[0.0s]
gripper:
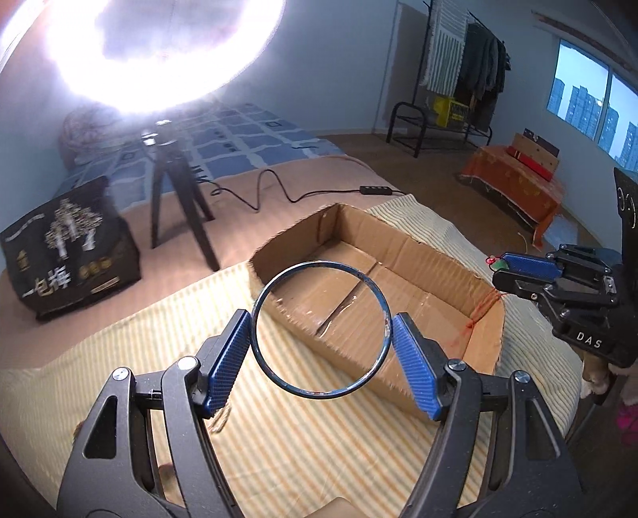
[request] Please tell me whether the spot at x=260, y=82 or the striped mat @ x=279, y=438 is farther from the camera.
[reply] The spot at x=260, y=82 is the farther one.
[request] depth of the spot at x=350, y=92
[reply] Somewhere near 1611 millimeters.
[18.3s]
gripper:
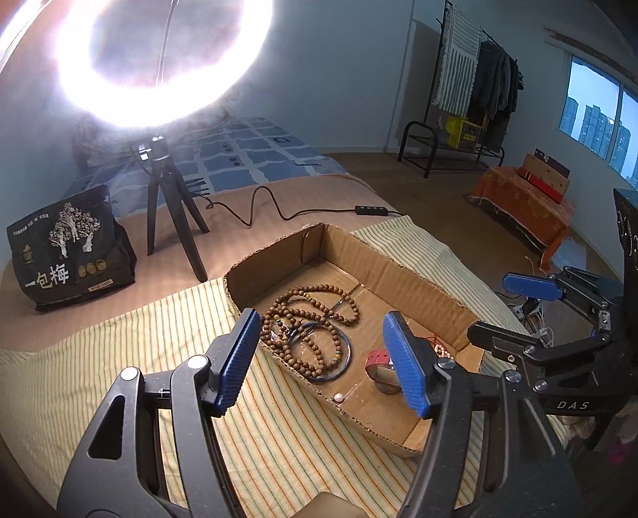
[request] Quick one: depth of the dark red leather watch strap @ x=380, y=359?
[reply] 199 millimeters or so.
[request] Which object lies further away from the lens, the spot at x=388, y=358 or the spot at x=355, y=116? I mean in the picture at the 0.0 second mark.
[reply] Farther: the spot at x=355, y=116
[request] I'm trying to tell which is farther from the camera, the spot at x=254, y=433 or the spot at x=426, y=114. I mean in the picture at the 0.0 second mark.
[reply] The spot at x=426, y=114 is farther.
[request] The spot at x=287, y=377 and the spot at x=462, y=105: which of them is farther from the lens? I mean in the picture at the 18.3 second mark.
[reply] Probably the spot at x=462, y=105.
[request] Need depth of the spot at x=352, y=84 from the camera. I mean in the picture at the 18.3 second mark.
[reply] Approximately 1491 millimeters.
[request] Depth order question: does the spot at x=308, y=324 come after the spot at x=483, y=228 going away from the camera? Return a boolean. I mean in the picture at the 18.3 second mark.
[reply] False
